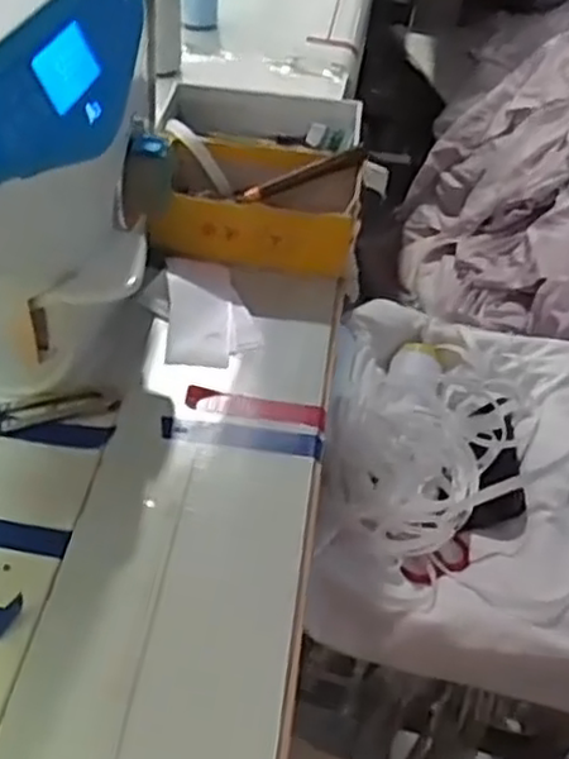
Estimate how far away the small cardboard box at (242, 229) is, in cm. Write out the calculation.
Edge pixels: (151, 219), (353, 250)
True size ≈ 14.8 cm
Size in the image = √((353 - 151)² + (250 - 219)²) = 204 px
Focal length ≈ 830 px
Distance from the camera = focal length · true size / size in the image = 830 · 14.8 / 204 = 60.2 cm
